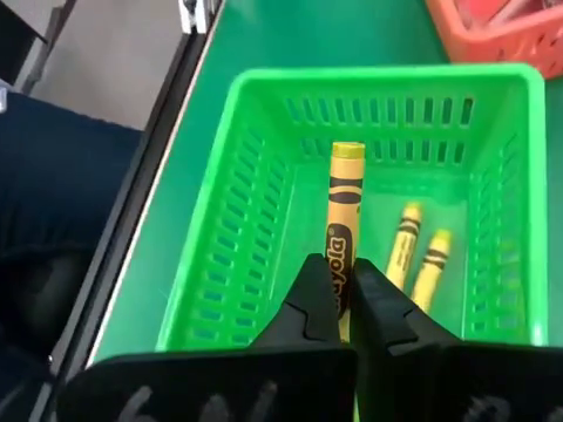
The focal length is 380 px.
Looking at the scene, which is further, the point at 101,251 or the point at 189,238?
the point at 101,251

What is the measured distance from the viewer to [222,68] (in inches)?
9.48

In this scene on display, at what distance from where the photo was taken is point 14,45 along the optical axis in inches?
52.20

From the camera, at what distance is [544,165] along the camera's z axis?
0.106 meters

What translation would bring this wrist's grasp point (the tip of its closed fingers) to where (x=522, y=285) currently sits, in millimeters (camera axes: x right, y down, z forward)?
(49, 2, -7)

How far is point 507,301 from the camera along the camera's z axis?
111 millimetres

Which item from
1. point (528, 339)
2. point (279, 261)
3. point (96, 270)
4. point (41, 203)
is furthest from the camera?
point (41, 203)

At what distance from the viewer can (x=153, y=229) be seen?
0.215 metres

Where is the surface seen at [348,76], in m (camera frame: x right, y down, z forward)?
(0.025, -0.049, 0.137)

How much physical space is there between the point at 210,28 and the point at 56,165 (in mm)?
262

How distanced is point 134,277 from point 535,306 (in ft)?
0.601

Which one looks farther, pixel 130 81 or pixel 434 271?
pixel 130 81

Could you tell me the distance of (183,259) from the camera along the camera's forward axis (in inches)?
5.32

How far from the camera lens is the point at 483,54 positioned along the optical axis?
14.1 cm

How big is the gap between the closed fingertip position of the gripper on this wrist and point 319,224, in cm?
7.3

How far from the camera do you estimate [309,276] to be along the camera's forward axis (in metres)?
0.091

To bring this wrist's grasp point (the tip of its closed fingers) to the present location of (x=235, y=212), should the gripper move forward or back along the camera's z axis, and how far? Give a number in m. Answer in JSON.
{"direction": "forward", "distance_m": 0.048}

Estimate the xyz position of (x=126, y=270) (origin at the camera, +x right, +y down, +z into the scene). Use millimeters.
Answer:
(-83, 32, 210)

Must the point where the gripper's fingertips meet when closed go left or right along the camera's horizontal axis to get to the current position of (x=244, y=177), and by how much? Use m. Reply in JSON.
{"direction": "left", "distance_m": 0.032}

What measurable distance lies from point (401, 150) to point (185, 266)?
0.102 metres

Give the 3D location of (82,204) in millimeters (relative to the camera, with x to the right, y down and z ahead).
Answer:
(-214, -7, 424)

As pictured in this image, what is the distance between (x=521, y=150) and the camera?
115 millimetres

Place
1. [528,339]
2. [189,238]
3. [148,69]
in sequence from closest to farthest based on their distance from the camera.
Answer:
[528,339] → [189,238] → [148,69]

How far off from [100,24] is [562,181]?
67.93 inches

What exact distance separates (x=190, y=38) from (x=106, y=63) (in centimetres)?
134.7

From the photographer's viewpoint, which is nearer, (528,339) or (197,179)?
(528,339)

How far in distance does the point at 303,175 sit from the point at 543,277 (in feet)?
0.384
